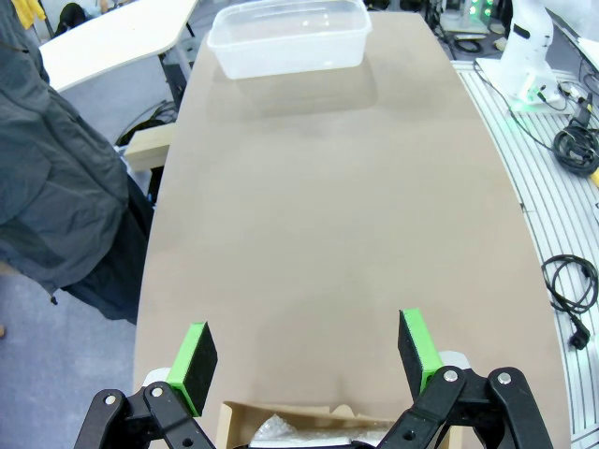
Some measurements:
Input: Need depth of the point at (x=436, y=75) from the camera.
Output: 63.1 centimeters
Input: From where the camera stands, is the point at (x=312, y=316) or the point at (x=112, y=43) closer?
Output: The point at (x=312, y=316)
Input: What distance separates the point at (x=49, y=304) from the camera?
Output: 150.9 centimeters
Input: What is the depth value of the point at (x=296, y=337)?
Output: 41.7 centimeters
